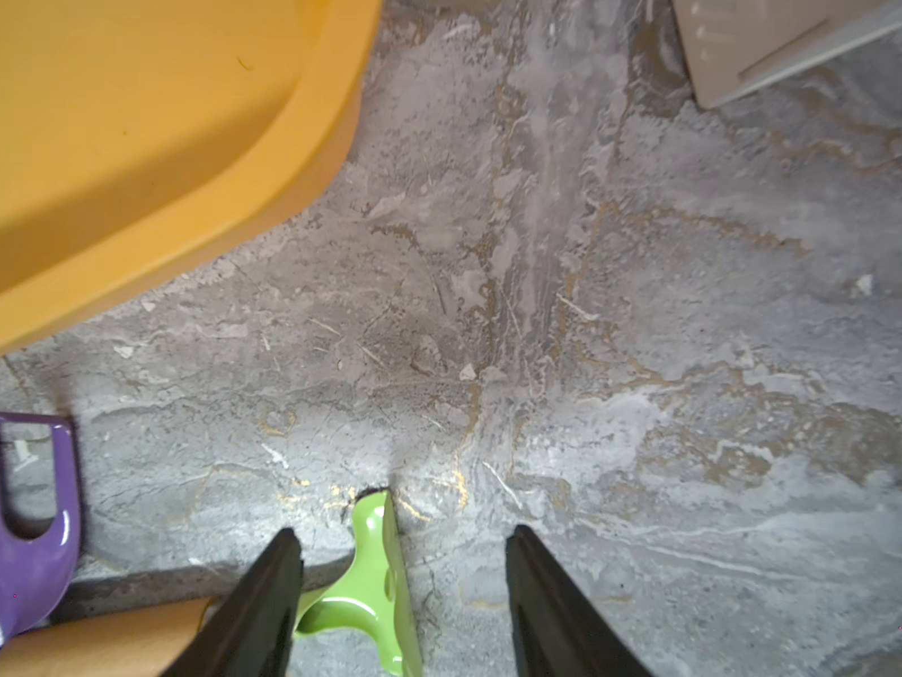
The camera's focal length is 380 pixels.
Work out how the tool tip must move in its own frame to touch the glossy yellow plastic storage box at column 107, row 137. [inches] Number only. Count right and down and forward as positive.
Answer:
-4.2, -3.4, 3.3
